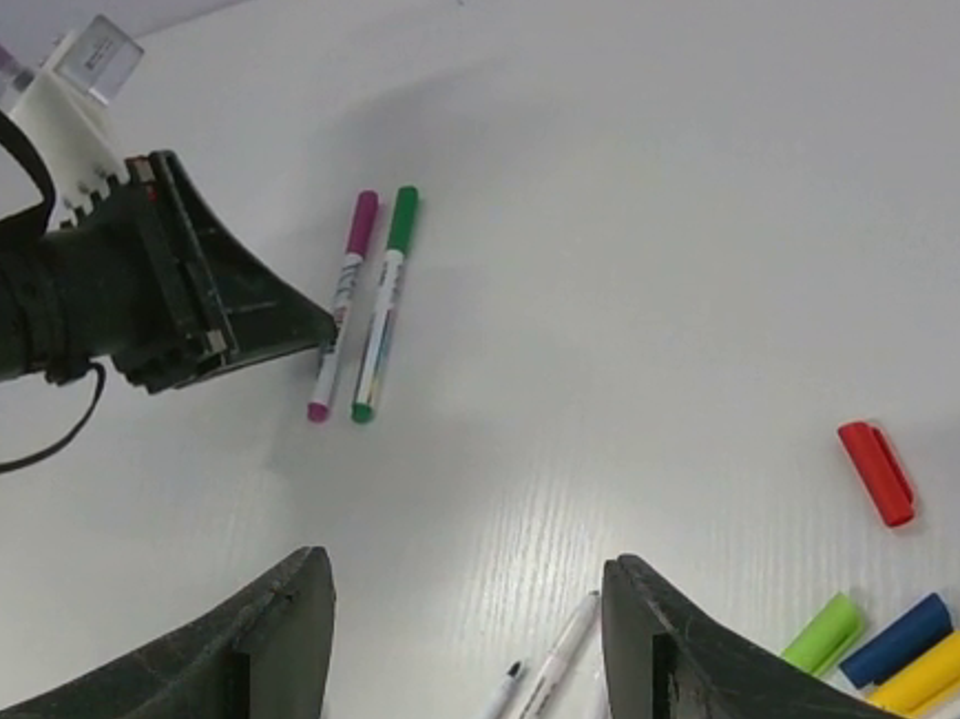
Question: If the centre marker had to be moved to sit on the dark blue cap at x=923, y=624, should the marker go right or left?
Answer: right

Question: Suppose the green cap at x=835, y=627 and a cup placed at the exact middle of the image trade positions. Which way does the cup travel, right or left?
Answer: right

Question: For someone looking through this camera's viewfinder, is the dark blue cap at x=923, y=624 on their left or right?
Answer: right

